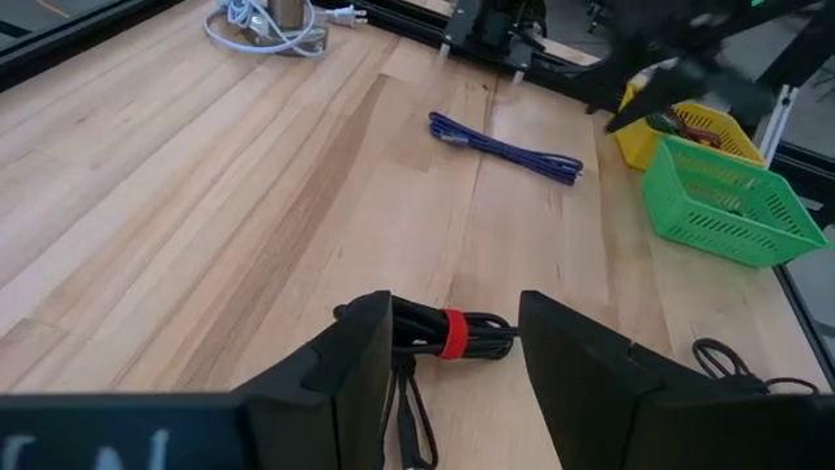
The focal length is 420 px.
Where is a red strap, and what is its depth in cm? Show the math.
Position in the image: (459, 328)
Opposite edges: (453, 357), (456, 309)
Apparent size = √((456 − 453)² + (357 − 309)²) = 48 px
Physical size ≈ 2.9 cm
Distance from the camera = focal length × physical size ÷ apparent size = 420 × 2.9 ÷ 48 = 25.4 cm
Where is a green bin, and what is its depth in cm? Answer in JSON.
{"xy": [746, 195], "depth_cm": 48.2}
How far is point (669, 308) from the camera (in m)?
0.367
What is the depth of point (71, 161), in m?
0.307
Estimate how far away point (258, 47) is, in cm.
44.6
